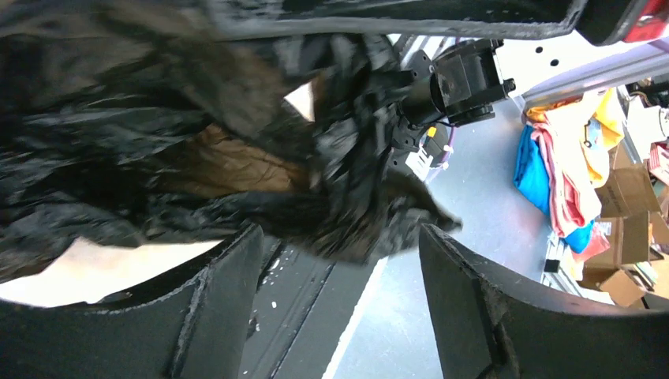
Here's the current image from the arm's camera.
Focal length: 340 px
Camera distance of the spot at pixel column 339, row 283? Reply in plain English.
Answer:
About 385 mm.
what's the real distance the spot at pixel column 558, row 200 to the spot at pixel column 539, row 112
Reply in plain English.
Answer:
That's roughly 189 mm.
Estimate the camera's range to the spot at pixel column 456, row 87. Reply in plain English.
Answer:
Roughly 377 mm.
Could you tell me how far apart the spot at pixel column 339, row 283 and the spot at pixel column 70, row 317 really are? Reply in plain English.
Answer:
Straight line: 353 mm.
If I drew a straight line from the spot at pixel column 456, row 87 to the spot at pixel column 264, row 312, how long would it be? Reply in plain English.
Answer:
~312 mm
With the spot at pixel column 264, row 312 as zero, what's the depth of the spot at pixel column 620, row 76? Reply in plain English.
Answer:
Close to 352 mm.
